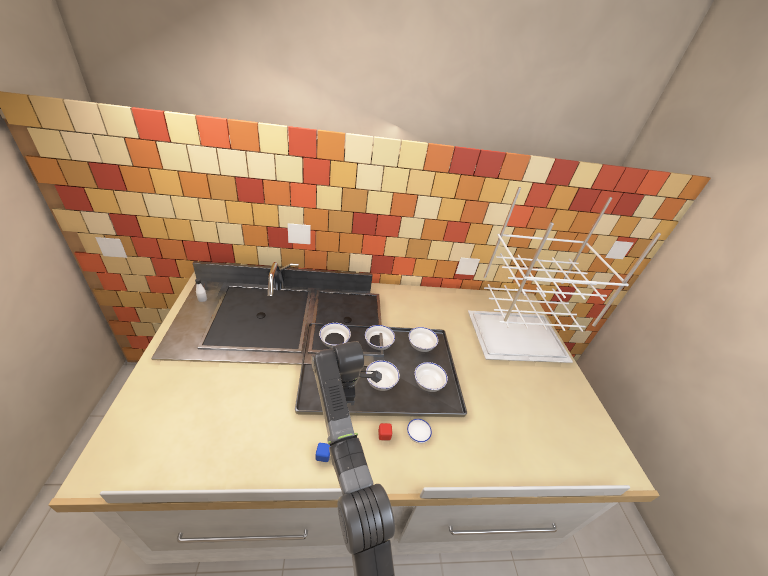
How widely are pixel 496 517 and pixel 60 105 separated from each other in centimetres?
246.1

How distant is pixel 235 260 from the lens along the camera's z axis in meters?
1.974

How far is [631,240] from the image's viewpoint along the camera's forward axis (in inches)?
80.87

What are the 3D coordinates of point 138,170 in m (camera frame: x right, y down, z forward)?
(-1.158, -0.554, 1.629)

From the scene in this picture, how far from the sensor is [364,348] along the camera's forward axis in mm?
1684

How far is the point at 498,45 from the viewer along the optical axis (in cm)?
194.5

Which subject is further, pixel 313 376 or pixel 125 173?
pixel 125 173

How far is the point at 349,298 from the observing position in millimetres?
1959

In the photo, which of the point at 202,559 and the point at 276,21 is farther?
the point at 276,21

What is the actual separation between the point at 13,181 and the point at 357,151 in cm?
155.7

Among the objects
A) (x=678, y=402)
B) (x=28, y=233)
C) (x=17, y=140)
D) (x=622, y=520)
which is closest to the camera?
(x=17, y=140)

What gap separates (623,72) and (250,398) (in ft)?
8.919

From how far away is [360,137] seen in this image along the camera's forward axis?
159.7cm

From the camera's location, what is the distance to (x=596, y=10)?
187.2 cm

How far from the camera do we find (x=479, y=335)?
6.123ft

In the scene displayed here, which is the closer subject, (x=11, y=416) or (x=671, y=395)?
(x=11, y=416)

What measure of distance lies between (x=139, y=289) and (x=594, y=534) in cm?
302.7

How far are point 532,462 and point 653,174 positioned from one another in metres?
1.580

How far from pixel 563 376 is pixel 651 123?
5.813 ft

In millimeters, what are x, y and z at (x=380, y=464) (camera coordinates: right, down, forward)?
(-13, 654, 1280)

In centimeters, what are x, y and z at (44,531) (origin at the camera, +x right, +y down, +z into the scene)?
(-165.7, 118.9, 168.6)

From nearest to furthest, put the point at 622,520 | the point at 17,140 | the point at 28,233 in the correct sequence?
1. the point at 17,140
2. the point at 28,233
3. the point at 622,520

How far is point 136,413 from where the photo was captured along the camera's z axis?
4.294 feet
